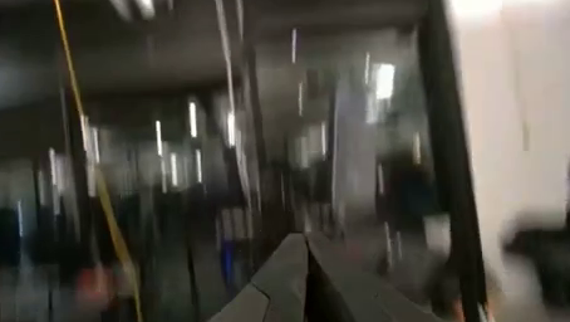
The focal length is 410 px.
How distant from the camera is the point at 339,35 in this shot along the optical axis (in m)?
2.45

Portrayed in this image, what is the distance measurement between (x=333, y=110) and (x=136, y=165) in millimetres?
1240

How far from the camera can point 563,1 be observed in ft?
7.71

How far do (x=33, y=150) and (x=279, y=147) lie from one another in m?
1.51

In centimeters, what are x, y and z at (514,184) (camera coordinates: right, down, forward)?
(126.9, 13.2, 230.8)

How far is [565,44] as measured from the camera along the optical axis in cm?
233.9

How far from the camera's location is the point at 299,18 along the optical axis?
2435 millimetres

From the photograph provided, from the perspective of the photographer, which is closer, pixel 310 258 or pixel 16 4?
pixel 310 258

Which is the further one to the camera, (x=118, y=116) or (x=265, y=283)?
(x=118, y=116)

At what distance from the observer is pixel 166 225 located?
2.45 meters

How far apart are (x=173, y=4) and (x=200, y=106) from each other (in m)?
0.61

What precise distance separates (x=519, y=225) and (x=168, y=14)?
232.2 centimetres

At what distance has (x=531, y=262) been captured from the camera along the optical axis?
2246 millimetres

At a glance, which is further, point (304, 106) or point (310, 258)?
point (304, 106)

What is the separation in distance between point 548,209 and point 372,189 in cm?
94.9

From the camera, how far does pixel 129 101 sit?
95.73 inches

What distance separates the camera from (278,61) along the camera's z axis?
2442 millimetres

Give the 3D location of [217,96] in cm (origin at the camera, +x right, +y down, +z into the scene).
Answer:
(-40.7, -38.5, 244.0)

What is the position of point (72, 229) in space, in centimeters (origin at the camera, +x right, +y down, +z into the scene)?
(-131.2, 42.1, 241.0)

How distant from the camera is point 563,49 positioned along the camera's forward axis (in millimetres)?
2339

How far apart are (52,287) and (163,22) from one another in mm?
1742
